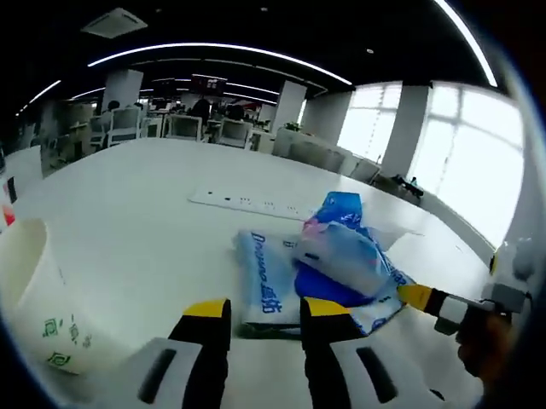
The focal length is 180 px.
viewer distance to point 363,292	14.9 cm.
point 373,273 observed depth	14.7 cm.
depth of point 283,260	17.4 cm.
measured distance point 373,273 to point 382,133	302.9 cm.
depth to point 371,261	15.0 cm.
